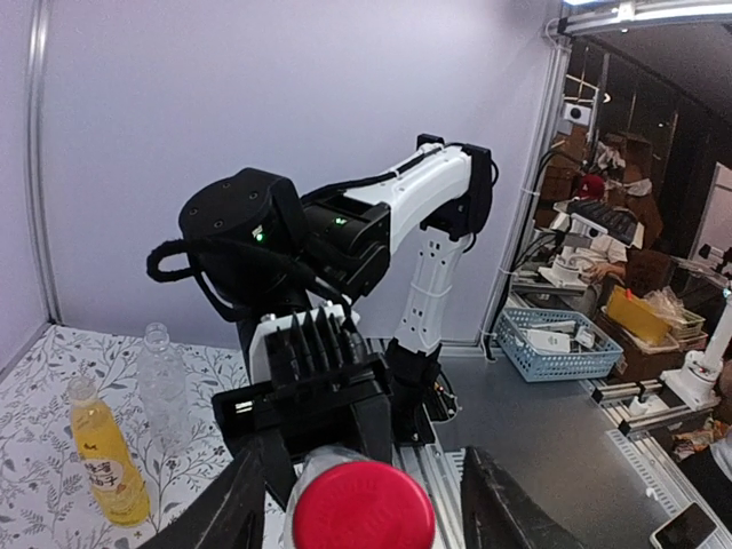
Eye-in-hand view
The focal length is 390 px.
- the surface at <94, 460> observed depth: 30 cm
- the surface at <461, 315> observed depth: 86 cm
- the surface at <371, 248> distance from lens: 29 cm
